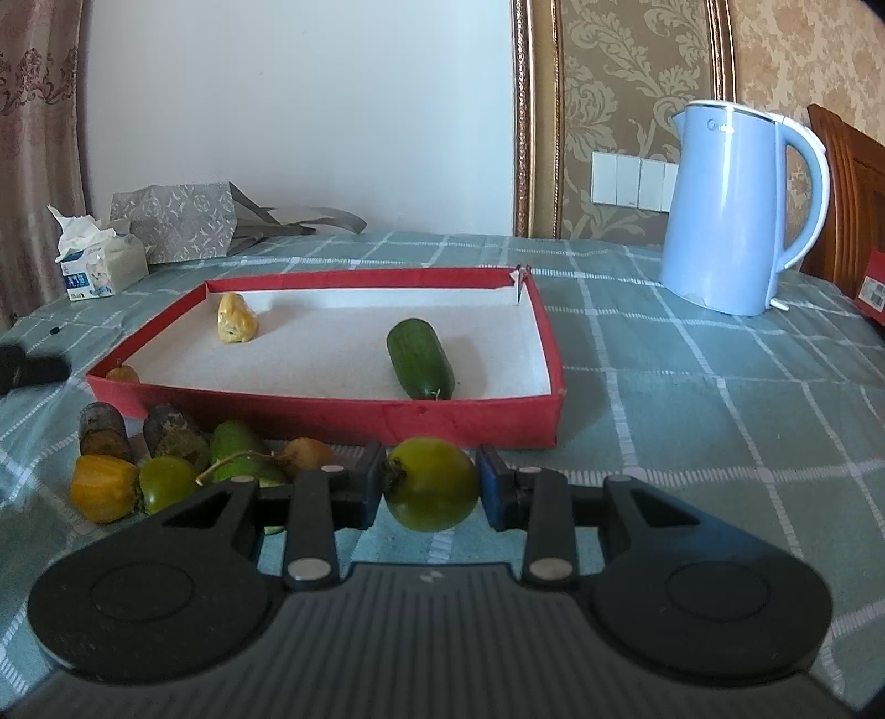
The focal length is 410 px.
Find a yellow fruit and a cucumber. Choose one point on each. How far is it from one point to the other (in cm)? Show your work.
Yellow fruit: at (237, 326), depth ≈ 31.3 cm
Cucumber: at (421, 359), depth ≈ 24.1 cm
Gap across the image ≈ 15.5 cm
Depth gap = 31.3 - 24.1 = 7.2 cm
Distance = √(gap across the image² + depth gap²) = √(15.5² + 7.2²) = 17.1 cm
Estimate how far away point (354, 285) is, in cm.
37.2
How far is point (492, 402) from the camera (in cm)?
19.4
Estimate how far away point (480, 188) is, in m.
0.75
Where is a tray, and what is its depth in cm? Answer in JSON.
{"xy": [332, 412], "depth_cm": 20.4}
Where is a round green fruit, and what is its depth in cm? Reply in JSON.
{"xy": [432, 484], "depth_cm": 11.7}
